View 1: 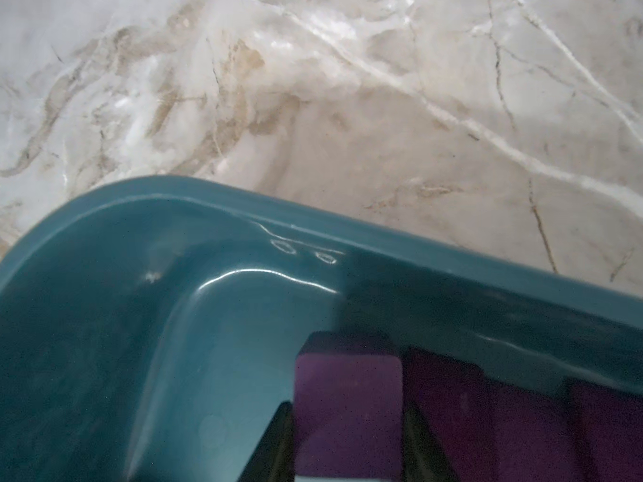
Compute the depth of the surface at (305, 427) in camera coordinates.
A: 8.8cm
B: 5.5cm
A: 8.8cm
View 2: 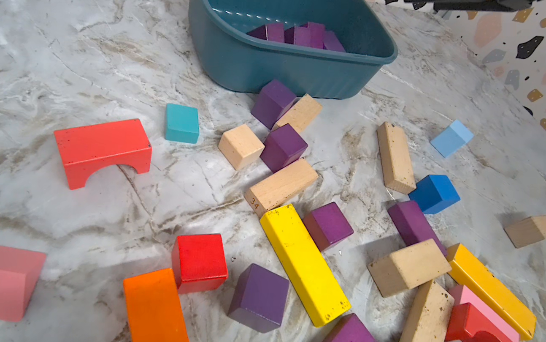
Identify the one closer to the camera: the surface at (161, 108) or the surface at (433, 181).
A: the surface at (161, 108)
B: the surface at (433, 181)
A: the surface at (161, 108)
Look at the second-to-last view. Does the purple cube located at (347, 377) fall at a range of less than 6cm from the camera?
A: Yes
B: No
B: No
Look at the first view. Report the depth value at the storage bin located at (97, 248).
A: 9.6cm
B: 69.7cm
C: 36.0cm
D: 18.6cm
A: 9.6cm
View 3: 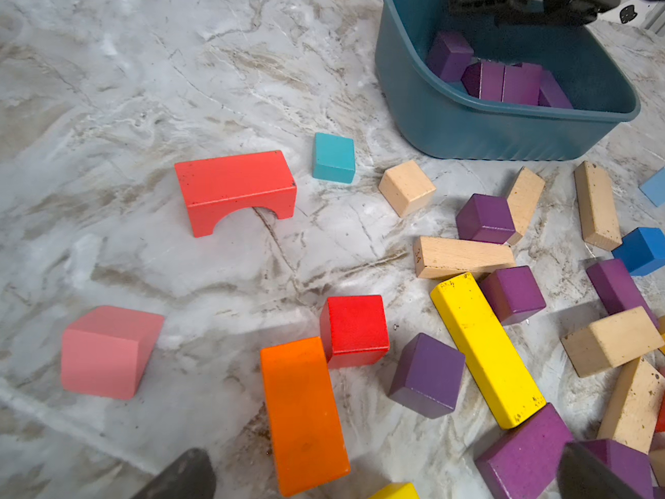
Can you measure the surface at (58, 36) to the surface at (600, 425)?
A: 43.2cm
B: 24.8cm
A: 43.2cm
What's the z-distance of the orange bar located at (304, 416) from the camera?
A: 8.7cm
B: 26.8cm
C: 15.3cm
C: 15.3cm
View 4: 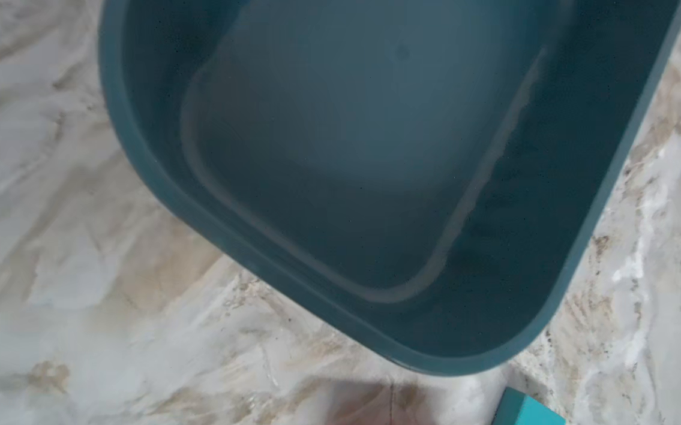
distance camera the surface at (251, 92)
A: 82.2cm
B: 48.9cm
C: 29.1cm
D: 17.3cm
D: 17.3cm
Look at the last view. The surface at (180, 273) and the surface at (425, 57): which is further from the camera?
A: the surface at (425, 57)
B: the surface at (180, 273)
A: the surface at (425, 57)
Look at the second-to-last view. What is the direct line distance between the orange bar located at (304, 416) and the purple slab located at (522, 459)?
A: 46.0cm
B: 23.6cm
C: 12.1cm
C: 12.1cm
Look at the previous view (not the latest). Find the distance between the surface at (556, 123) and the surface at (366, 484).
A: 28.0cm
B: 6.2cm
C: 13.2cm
A: 28.0cm
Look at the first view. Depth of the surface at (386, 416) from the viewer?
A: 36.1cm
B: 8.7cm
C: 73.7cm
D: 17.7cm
B: 8.7cm
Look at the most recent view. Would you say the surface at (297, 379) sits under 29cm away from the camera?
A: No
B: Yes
B: Yes
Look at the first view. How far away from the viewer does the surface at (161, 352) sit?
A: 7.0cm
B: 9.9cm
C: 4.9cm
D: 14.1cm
D: 14.1cm
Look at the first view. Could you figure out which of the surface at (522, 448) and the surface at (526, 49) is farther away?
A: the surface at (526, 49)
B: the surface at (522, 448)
A: the surface at (526, 49)
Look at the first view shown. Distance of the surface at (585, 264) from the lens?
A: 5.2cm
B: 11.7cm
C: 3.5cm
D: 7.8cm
B: 11.7cm
